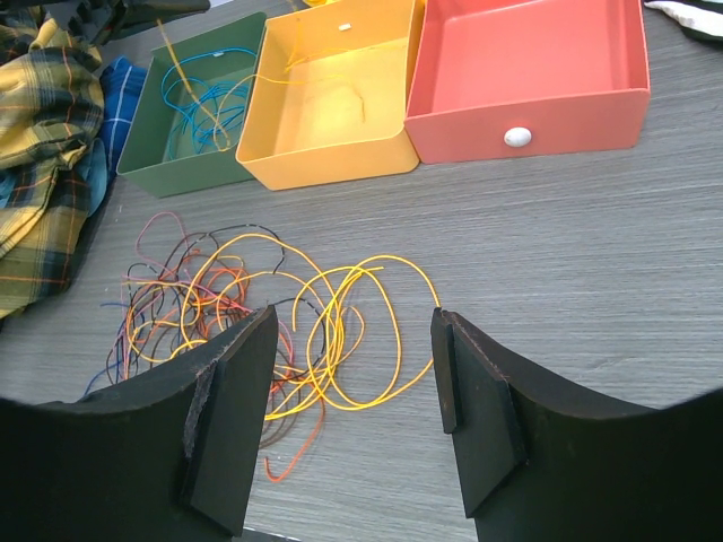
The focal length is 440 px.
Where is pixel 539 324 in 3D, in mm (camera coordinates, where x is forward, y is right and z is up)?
(338, 135, -41)

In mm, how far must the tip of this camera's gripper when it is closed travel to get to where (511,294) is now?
238

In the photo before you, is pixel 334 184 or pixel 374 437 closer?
pixel 374 437

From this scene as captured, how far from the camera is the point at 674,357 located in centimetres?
29.7

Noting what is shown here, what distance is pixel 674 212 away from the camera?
0.332m

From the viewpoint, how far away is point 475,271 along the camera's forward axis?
1.224 feet

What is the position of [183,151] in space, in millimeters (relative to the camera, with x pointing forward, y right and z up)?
(583, -238, 157)

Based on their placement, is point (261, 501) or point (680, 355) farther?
point (261, 501)

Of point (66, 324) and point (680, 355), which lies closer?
point (680, 355)

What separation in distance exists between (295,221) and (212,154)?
0.374 feet

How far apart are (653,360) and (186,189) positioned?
0.506m

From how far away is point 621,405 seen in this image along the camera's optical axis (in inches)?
2.83

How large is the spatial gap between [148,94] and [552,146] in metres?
0.506

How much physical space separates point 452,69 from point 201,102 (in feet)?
1.148

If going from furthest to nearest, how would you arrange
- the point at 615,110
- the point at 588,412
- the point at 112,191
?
the point at 112,191
the point at 615,110
the point at 588,412

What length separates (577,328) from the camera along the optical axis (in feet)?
1.072

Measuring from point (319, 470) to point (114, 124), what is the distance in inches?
21.36

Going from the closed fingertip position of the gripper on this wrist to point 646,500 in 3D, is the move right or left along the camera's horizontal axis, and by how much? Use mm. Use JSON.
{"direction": "right", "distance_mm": 33}

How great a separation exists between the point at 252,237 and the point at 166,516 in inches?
16.69

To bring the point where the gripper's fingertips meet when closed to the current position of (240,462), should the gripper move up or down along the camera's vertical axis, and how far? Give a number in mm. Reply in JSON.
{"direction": "down", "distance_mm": 29}

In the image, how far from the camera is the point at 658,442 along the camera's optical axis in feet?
0.145

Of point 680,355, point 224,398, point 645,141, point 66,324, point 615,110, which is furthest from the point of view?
point 66,324

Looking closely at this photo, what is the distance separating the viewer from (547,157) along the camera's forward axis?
388 millimetres

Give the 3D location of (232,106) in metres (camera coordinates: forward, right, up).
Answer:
(0.581, -0.173, 0.216)

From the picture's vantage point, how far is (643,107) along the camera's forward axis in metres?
0.321

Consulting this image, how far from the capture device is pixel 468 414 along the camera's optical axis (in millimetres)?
110

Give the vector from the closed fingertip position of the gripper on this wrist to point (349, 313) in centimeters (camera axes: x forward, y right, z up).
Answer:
(25.3, -0.9, -2.1)
